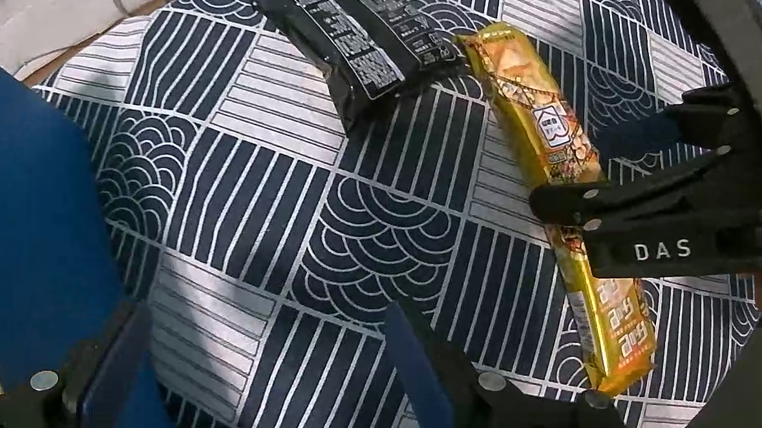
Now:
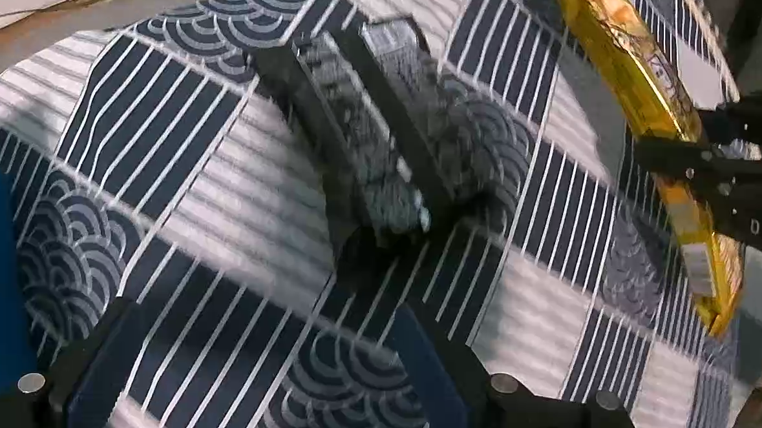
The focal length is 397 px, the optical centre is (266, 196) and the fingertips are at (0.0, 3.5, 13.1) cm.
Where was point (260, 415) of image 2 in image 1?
[303, 250]
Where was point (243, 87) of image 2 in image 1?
[256, 26]
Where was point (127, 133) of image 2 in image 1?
[176, 70]
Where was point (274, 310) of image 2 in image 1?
[303, 166]
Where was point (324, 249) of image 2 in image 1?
[334, 121]
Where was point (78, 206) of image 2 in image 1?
[146, 127]
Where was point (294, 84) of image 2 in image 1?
[287, 10]
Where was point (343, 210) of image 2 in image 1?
[336, 77]
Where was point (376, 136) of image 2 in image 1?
[352, 30]
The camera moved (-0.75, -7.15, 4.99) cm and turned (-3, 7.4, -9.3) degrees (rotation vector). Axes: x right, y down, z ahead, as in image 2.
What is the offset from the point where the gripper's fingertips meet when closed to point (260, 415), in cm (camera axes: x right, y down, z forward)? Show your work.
In image 1: (303, 250)
Lens distortion: too large to triangulate
Depth by eye ≈ 14.3 cm
Right of the camera ≈ -0.2 cm
Down from the camera ≈ 8.9 cm
From the fingertips = (right, down, depth) - fingertips = (-0.2, 8.9, 14.3) - (0.0, 3.5, 13.1) = (-0.2, 5.4, 1.2) cm
Between the fingers? no
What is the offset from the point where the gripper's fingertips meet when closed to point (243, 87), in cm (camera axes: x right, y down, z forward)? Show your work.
In image 1: (256, 26)
Lens distortion: too large to triangulate
Depth by eye ≈ 17.8 cm
Right of the camera = (x - centre x) × depth / focal length = (243 - 266) × 17.8 / 397 = -1.0 cm
Down from the camera = (y - centre y) × depth / focal length = (87 - 196) × 17.8 / 397 = -4.9 cm
From the fingertips = (right, down, depth) - fingertips = (-1.0, -4.9, 17.8) - (0.0, 3.5, 13.1) = (-1.0, -8.4, 4.7) cm
Between the fingers? no
